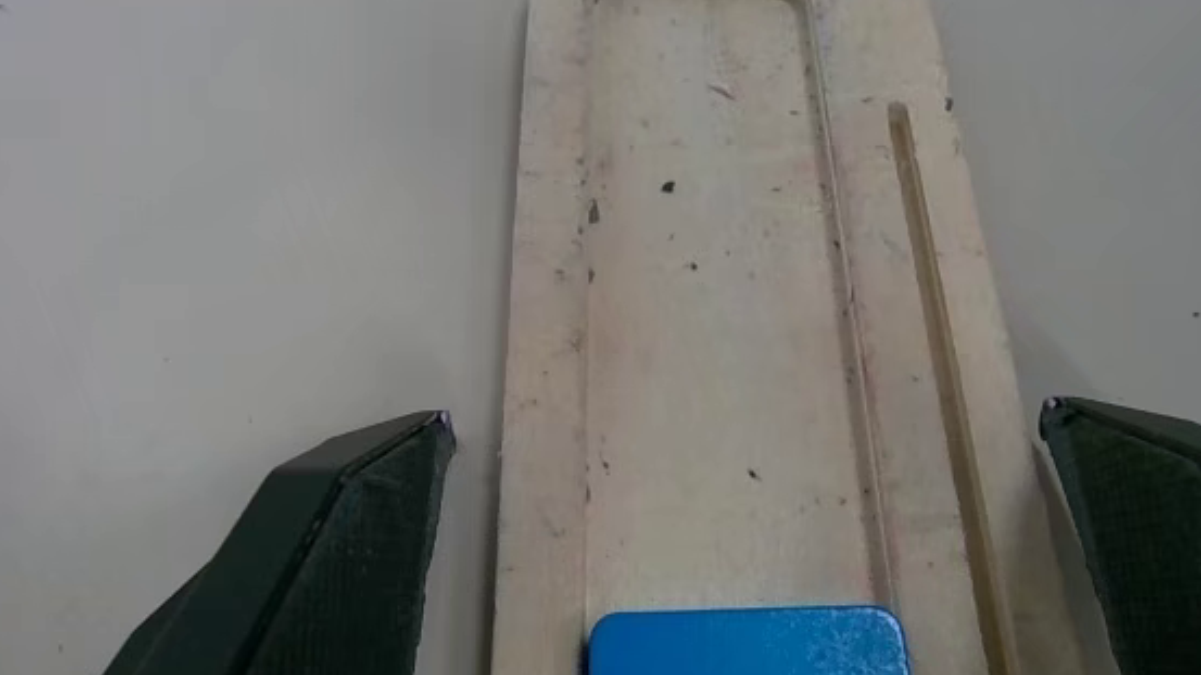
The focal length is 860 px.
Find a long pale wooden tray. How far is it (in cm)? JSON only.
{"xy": [765, 411], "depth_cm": 10.6}
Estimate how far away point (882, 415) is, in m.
0.104
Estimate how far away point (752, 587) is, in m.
0.097
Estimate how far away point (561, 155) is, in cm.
11.9
